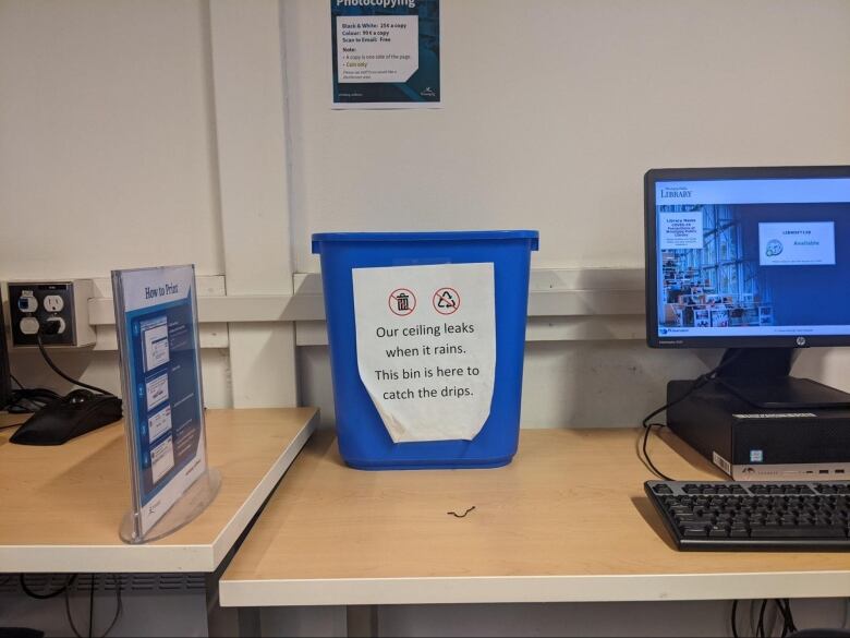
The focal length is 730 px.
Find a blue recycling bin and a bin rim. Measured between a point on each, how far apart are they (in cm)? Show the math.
Blue recycling bin: pixel (343, 341), depth ≈ 116.2 cm
Bin rim: pixel (425, 235), depth ≈ 114.0 cm
Offset in the image plane ≈ 21.2 cm
Depth offset = 116.2 − 114.0 = 2.2 cm
Distance = √(offset in the image plane² + depth offset²) = √(21.2² + 2.2²) = 21.3 cm
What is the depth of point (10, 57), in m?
1.436
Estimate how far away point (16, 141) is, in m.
1.454
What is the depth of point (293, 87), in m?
1.423
